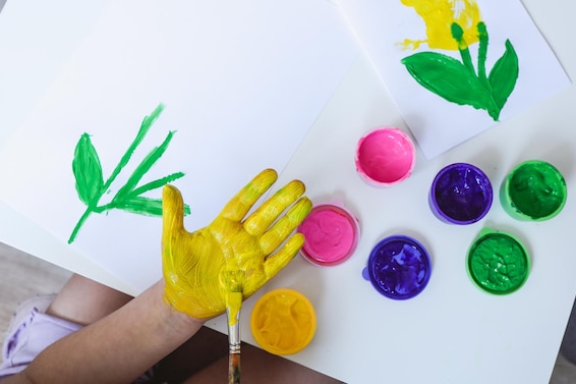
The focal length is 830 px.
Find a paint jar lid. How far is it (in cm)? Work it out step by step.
Pixel: (399, 267)
Endpoints: (367, 266), (430, 269)
Apparent size = √((430 - 367)² + (269 - 266)²) = 63 px
True size ≈ 4.8 cm
Distance from the camera = focal length · true size / apparent size = 830 · 4.8 / 63 = 63.2 cm
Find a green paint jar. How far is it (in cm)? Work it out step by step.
Pixel: (533, 192)
Endpoints: (500, 198), (566, 184)
Apparent size = √((566 - 500)² + (198 - 184)²) = 67 px
True size ≈ 5.1 cm
Distance from the camera = focal length · true size / apparent size = 830 · 5.1 / 67 = 63.2 cm
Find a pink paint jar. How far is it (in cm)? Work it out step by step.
Pixel: (329, 234)
Endpoints: (319, 265), (340, 204)
Apparent size = √((340 - 319)² + (265 - 204)²) = 65 px
True size ≈ 4.9 cm
Distance from the camera = focal length · true size / apparent size = 830 · 4.9 / 65 = 62.6 cm
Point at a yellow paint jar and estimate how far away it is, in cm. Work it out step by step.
Pixel: (283, 322)
Endpoints: (275, 353), (291, 289)
Apparent size = √((291 - 275)² + (353 - 289)²) = 66 px
True size ≈ 5.0 cm
Distance from the camera = focal length · true size / apparent size = 830 · 5.0 / 66 = 62.9 cm
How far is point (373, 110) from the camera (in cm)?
64.7
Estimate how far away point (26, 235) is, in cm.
64.2
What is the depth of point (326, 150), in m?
0.644
